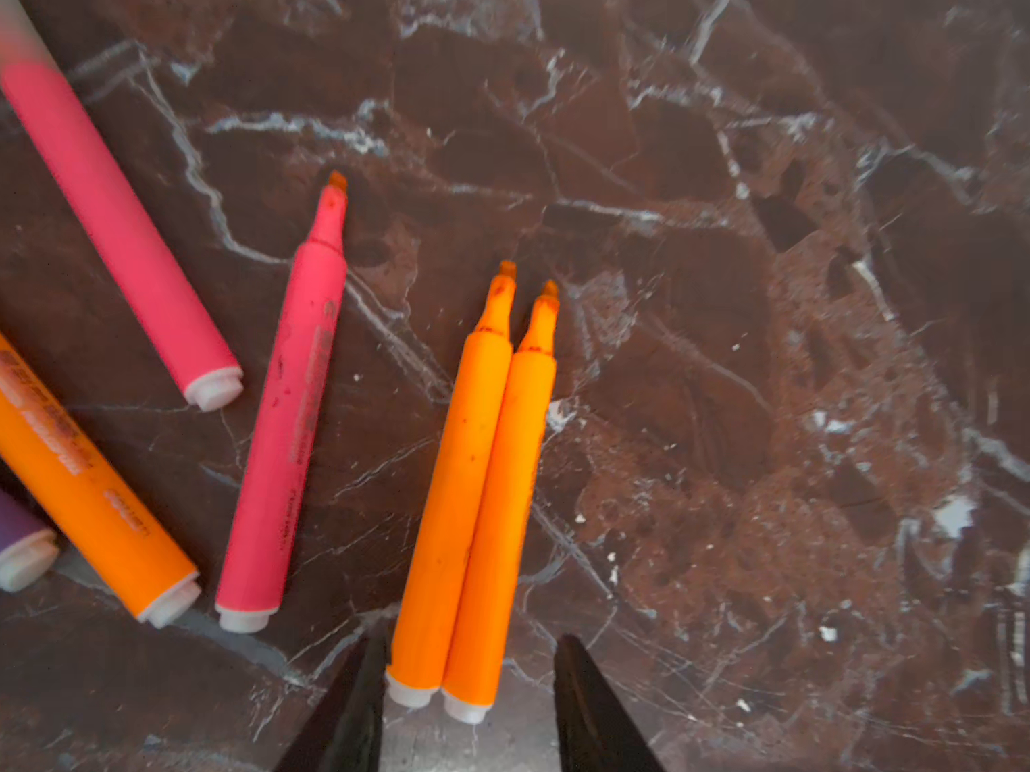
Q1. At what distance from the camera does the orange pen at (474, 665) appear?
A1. 0.122 metres

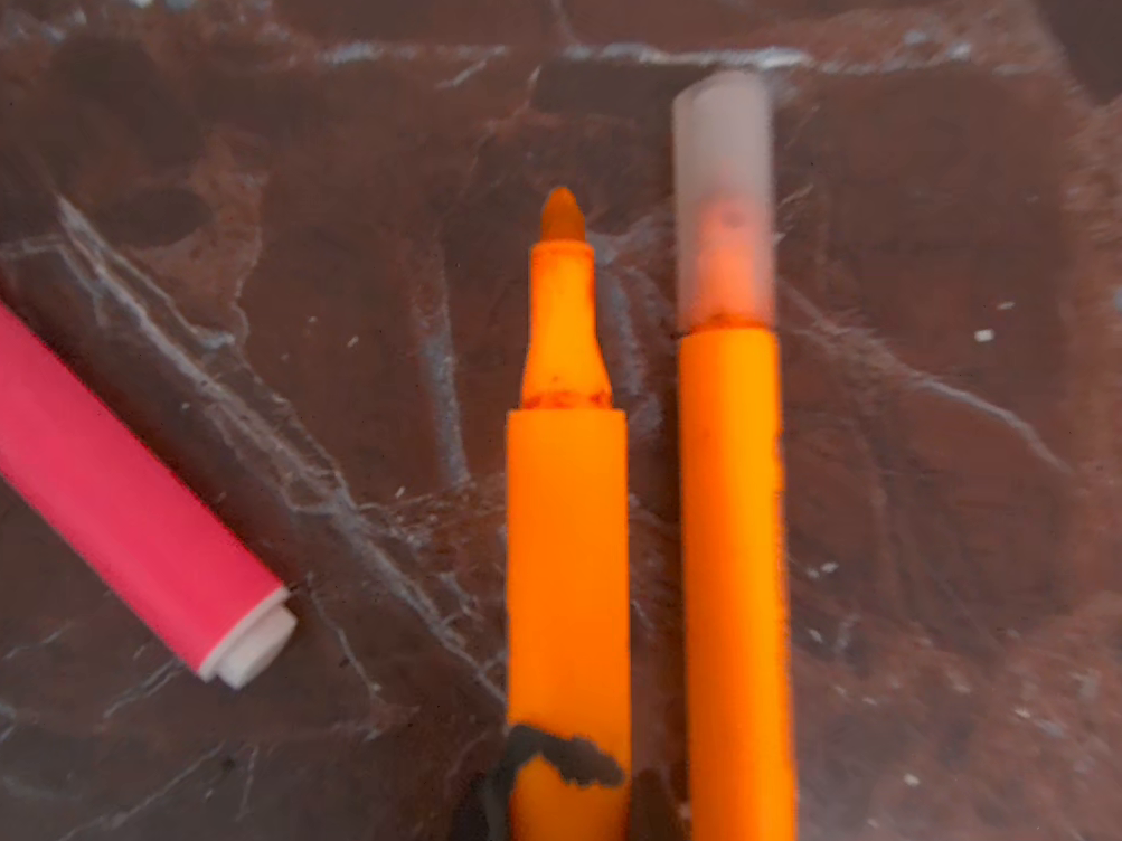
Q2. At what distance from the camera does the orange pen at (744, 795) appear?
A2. 0.107 metres

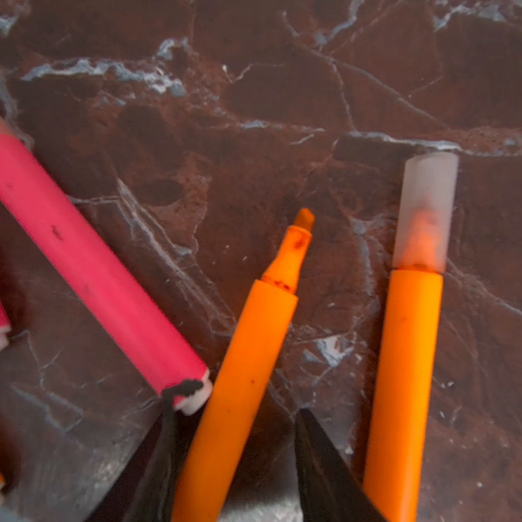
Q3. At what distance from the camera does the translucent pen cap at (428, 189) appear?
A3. 0.096 metres

